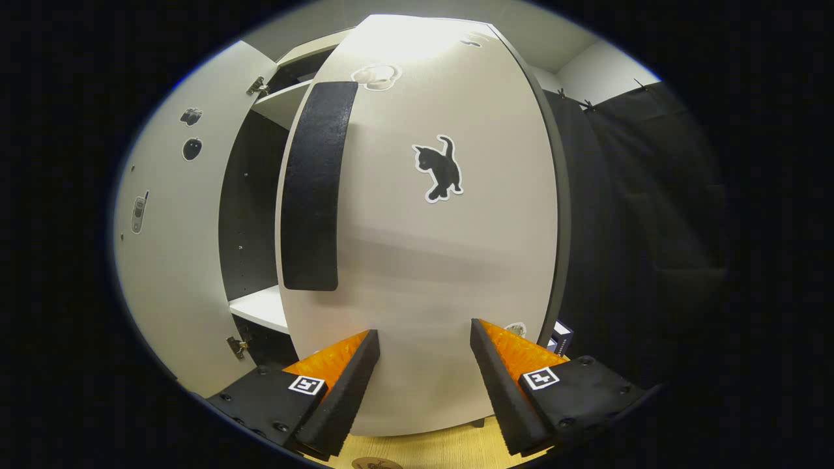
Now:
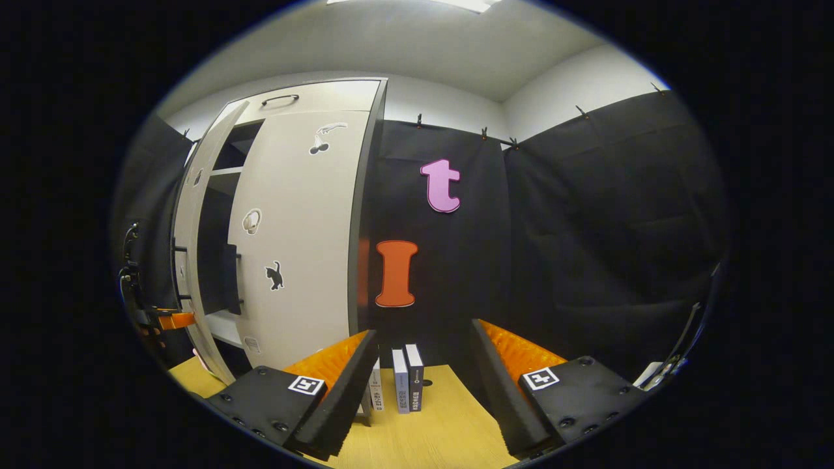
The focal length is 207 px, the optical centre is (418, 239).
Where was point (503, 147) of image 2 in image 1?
[582, 108]
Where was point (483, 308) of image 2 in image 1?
[588, 273]
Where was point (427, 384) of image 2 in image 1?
hidden
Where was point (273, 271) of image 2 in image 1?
[435, 158]
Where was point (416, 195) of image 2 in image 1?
hidden
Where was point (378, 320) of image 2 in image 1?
hidden
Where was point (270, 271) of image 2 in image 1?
[426, 158]
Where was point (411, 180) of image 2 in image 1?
hidden
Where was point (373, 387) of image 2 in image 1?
hidden
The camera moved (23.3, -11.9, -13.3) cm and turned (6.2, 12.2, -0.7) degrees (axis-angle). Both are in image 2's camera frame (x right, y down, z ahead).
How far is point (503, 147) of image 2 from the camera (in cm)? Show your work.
Same point in image 1: (582, 108)
Lens distortion: too large to triangulate
Estimated depth ≈ 102.5 cm
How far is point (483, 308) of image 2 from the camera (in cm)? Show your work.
Same point in image 1: (588, 273)
Lens distortion: too large to triangulate
Estimated depth ≈ 84.1 cm
